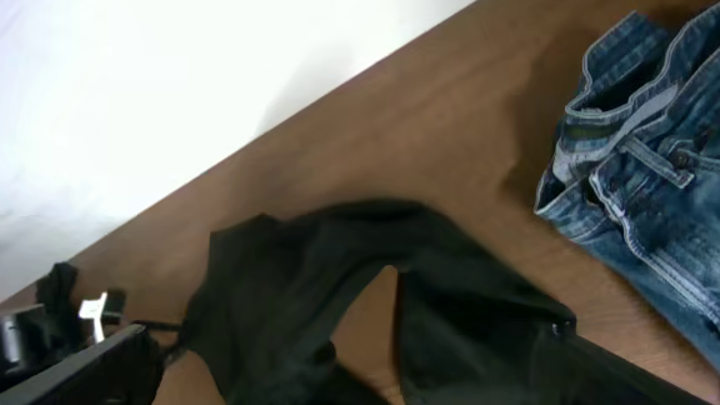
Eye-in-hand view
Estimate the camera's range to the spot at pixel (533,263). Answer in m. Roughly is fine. around 0.41 m
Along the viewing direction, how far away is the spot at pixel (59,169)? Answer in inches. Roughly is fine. around 24 in
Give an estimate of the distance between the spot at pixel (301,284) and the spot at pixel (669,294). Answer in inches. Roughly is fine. around 14 in
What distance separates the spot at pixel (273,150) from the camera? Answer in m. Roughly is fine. around 0.63 m
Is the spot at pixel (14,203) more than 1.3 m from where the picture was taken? nope
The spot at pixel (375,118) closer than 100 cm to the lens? yep
